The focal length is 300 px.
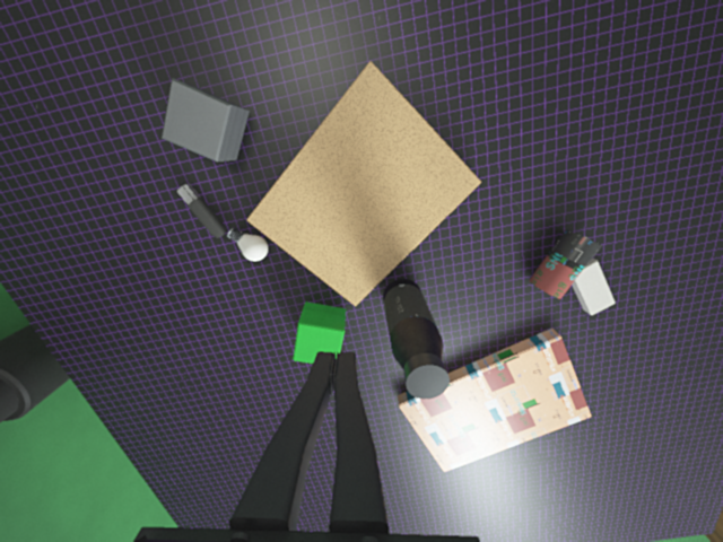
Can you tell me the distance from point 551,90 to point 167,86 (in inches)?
12.85

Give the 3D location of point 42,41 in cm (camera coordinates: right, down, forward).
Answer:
(-25.6, -18.4, 24.4)

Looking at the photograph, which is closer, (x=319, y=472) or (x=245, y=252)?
(x=245, y=252)

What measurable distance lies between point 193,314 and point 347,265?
0.187 metres

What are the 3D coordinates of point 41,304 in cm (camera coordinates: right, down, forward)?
(-35.0, 3.6, 33.2)

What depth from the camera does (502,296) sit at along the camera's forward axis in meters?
0.334

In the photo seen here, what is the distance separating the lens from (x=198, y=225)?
30.1 cm

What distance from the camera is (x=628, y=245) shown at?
1.029 ft

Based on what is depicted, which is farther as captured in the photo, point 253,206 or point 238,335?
point 238,335

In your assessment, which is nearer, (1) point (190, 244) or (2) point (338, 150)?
(2) point (338, 150)

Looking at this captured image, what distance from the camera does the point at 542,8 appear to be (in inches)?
9.42

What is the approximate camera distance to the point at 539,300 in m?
0.337

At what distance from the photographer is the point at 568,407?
37.5 cm

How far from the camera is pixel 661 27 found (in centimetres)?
24.5

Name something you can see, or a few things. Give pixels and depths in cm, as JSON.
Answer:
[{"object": "cube", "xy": [319, 331], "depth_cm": 29.6}, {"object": "block", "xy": [592, 289], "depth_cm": 31.7}, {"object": "box", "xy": [364, 189], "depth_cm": 26.8}, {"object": "bulb", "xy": [250, 244], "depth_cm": 28.6}, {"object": "plug", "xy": [202, 210], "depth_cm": 28.4}, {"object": "battery", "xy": [564, 263], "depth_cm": 28.9}]

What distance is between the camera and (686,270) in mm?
325

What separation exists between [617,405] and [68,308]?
2.206ft

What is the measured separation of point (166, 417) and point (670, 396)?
2.138ft
